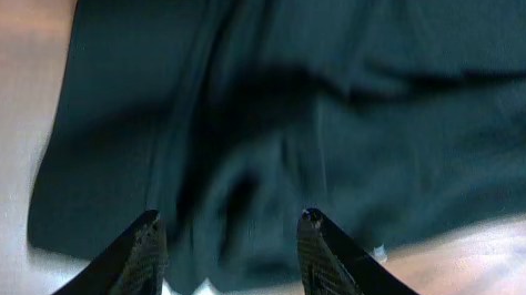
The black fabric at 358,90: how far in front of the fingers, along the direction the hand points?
151 mm
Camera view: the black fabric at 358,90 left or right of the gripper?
right
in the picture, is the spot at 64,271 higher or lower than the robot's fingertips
lower
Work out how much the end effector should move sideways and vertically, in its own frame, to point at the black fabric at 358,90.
right: 86 mm and down: 29 mm
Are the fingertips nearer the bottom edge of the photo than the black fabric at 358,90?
yes
